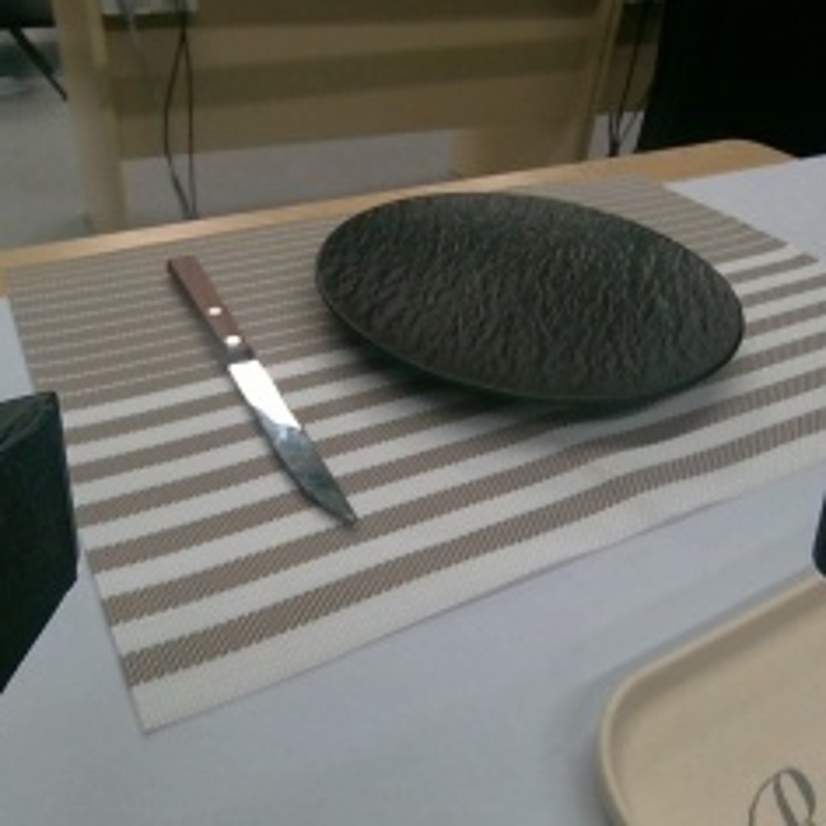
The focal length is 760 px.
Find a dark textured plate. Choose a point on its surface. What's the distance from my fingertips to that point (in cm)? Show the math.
Where the fingertips would meet: at (431, 419), depth ≈ 11.2 cm
Dark textured plate: at (519, 292), depth ≈ 39.6 cm
Ahead = object depth - fingertip depth = 39.6 - 11.2 = 28.4 cm
Right of the fingertips ≈ 7.1 cm
Down from the fingertips ≈ -6.2 cm
Straight-line distance = √(ahead² + right² + down²) = √(28.4² + 7.1² + (-6.2)²) = 29.9 cm
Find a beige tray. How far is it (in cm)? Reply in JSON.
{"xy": [789, 715], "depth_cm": 21.5}
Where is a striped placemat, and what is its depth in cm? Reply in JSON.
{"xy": [495, 488], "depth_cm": 28.9}
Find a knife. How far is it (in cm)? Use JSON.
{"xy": [288, 439], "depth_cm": 29.9}
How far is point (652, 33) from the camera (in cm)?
186.7
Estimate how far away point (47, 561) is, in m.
0.08
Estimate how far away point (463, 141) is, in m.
2.45
